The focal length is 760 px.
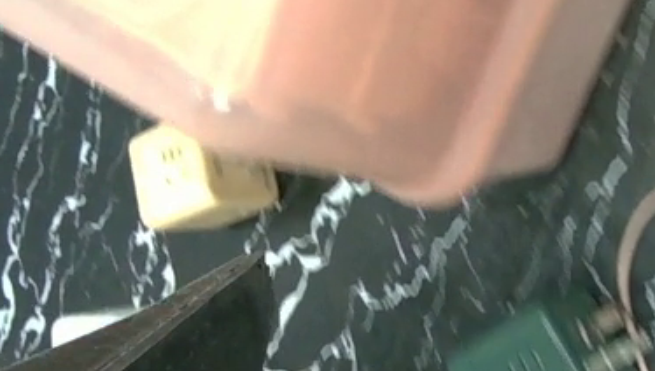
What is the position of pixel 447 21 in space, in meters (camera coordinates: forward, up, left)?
(0.229, 0.050, -0.037)

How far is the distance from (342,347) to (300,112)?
0.833 ft

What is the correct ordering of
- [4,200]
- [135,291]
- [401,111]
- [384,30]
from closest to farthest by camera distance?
1. [384,30]
2. [401,111]
3. [135,291]
4. [4,200]

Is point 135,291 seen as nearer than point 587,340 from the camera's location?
No

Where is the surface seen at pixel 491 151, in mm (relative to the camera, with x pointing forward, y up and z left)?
(259, 12, -57)

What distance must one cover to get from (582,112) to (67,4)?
22.4 cm

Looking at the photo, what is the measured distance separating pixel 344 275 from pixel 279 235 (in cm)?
5.3

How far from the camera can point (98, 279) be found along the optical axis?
57.8cm

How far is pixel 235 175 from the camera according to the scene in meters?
0.44

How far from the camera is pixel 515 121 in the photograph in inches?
11.22

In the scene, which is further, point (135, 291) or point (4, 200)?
point (4, 200)

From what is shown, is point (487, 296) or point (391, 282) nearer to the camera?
point (487, 296)

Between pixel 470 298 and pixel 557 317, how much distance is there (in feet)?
0.28

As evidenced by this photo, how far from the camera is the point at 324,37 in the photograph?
0.659ft

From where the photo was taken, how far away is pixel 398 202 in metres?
0.41

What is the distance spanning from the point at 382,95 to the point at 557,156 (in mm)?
152

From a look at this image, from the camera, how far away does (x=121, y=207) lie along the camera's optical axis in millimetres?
563

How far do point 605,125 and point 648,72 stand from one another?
3.1cm

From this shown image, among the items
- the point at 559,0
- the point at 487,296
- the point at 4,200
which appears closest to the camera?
the point at 559,0

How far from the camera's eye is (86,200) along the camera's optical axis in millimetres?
587

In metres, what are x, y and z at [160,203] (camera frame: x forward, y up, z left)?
(0.447, -0.010, 0.089)

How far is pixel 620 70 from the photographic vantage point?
1.096ft

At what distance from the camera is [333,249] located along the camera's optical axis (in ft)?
1.45
